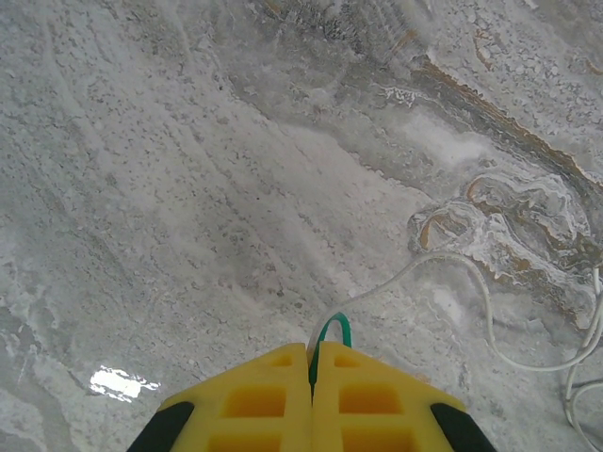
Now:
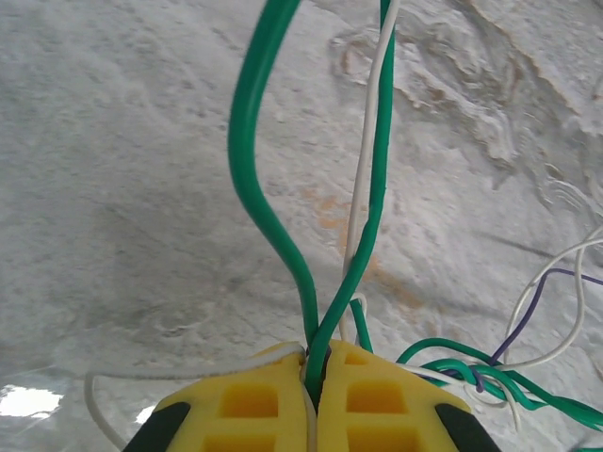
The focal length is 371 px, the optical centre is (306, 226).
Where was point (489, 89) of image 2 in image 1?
[584, 256]
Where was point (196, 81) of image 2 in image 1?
[279, 263]
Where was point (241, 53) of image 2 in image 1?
[323, 235]
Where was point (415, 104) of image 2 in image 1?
[496, 276]
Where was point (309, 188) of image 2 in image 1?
hidden
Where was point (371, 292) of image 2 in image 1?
out of view
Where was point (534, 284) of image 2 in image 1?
out of view
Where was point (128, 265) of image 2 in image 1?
hidden
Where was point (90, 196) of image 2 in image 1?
[180, 365]
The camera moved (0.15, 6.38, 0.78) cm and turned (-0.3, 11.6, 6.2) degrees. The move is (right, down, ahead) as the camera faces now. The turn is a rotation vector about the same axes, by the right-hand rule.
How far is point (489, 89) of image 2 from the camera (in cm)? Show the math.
Match in image 1: (584, 256)
Lens distortion: small
Corrected for the turn = (584, 256) rotated by (0.3, -11.6, -6.2) degrees = (482, 228)
Shift in y = 228 - 89 = 139 px
Pixels from centre = 228 - 226 = 2 px
Depth = (focal length * move down - pixels from centre * move ahead) / shift = (371 * 6.38 - 2 * 0.78) / 139 = (2366.98 - 1.56) / 139 = 2365.42 / 139 = 17.0 cm
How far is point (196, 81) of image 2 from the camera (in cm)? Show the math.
Match in image 1: (279, 263)
Lens distortion: small
Corrected for the turn = (279, 263) rotated by (0.3, -11.6, -6.2) degrees = (206, 269)
Shift in y = 269 - 81 = 188 px
Pixels from centre = 269 - 226 = 43 px
Depth = (focal length * move down - pixels from centre * move ahead) / shift = (371 * 6.38 - 43 * 0.78) / 188 = (2366.98 - 33.54) / 188 = 2333.44 / 188 = 12.4 cm
